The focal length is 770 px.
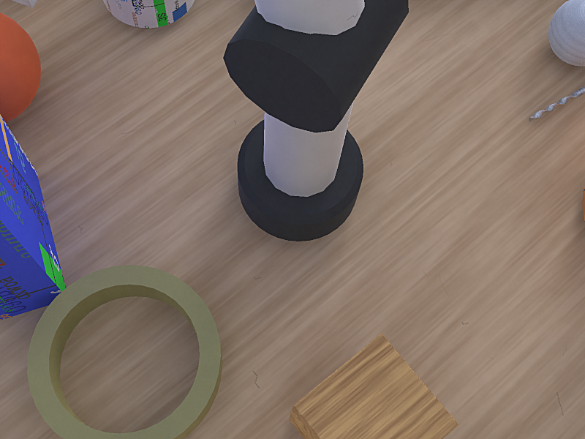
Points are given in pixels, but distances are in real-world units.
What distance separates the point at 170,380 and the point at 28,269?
0.320ft

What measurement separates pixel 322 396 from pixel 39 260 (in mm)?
150

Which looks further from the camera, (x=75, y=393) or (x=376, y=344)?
(x=75, y=393)

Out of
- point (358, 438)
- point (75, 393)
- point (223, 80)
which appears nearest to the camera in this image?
point (358, 438)

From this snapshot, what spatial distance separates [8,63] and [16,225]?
0.388ft

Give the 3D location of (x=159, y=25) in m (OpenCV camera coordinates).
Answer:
(-0.084, -0.121, 0.484)

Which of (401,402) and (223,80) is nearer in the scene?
(401,402)

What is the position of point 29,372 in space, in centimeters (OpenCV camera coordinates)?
(-13.2, 7.7, 38.8)

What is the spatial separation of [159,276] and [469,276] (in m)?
0.175

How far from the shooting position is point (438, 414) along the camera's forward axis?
0.360 m

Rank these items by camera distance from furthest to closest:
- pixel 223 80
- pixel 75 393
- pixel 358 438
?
pixel 223 80, pixel 75 393, pixel 358 438

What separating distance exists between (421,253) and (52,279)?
0.204 m

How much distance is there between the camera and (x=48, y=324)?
0.397 meters

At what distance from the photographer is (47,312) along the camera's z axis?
40.0 centimetres

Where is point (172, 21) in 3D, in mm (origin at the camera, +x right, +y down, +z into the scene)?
(-75, -125, 487)

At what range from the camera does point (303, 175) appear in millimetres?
391

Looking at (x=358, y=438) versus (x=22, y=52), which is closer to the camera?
(x=358, y=438)

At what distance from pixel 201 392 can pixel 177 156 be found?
0.146m

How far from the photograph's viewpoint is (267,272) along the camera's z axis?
43.8 centimetres

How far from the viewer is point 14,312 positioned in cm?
41.7

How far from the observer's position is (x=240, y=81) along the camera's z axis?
1.035 ft

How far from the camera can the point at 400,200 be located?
457 mm

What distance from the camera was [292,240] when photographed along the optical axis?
1.444 feet
